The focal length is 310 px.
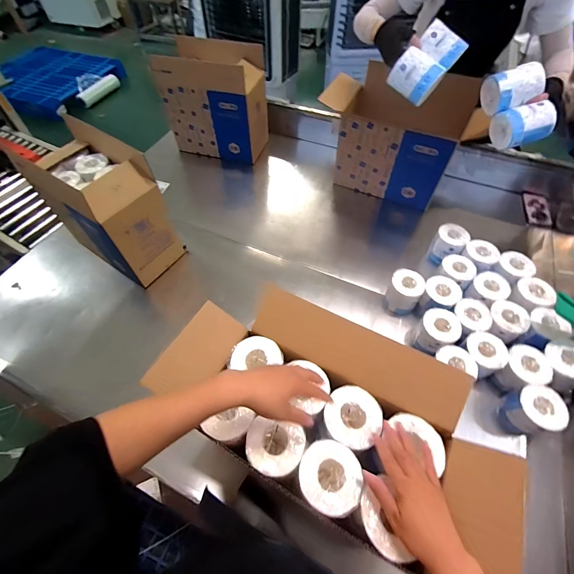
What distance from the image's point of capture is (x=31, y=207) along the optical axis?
5.662 feet

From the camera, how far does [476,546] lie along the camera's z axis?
448mm

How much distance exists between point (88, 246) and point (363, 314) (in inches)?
41.05

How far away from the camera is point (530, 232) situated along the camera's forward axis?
1377mm

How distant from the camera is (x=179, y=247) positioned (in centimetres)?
112.8

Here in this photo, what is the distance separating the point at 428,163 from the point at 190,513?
1229 millimetres

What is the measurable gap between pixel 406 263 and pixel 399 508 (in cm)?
136.8

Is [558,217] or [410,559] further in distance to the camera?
[558,217]

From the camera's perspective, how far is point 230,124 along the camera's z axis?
1.336m

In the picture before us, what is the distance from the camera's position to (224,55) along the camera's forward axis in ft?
4.370

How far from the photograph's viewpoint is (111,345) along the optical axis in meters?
1.020

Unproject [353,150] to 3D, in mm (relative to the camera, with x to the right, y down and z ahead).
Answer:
(257, -542, 1208)

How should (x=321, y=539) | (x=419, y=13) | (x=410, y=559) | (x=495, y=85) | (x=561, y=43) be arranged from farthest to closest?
(x=419, y=13) > (x=561, y=43) > (x=495, y=85) > (x=321, y=539) > (x=410, y=559)

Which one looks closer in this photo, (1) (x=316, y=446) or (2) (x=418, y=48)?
(1) (x=316, y=446)

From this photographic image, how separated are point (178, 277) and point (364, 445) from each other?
874mm

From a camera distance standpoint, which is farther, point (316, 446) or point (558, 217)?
point (558, 217)

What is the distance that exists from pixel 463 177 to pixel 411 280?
73.8cm

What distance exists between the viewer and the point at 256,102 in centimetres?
128.1

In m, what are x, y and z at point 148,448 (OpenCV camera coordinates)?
(-0.166, 0.190, 0.379)

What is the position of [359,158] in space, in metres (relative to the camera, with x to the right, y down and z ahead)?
(0.287, -0.516, 1.226)

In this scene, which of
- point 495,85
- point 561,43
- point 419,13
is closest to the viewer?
point 495,85

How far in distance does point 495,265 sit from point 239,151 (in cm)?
115.6

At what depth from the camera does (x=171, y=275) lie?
1.150m
